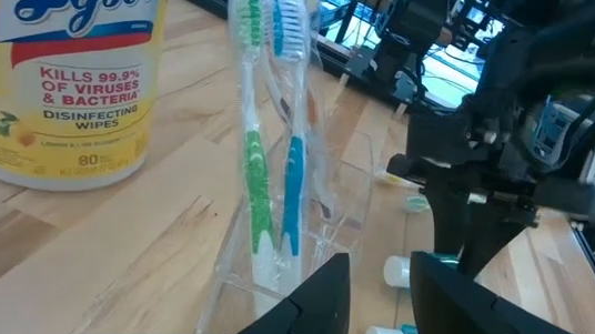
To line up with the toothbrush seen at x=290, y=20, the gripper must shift left.
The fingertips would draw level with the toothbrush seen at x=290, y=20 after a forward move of 0.080 m.
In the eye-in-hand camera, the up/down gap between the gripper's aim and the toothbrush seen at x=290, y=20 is 0.077 m up.
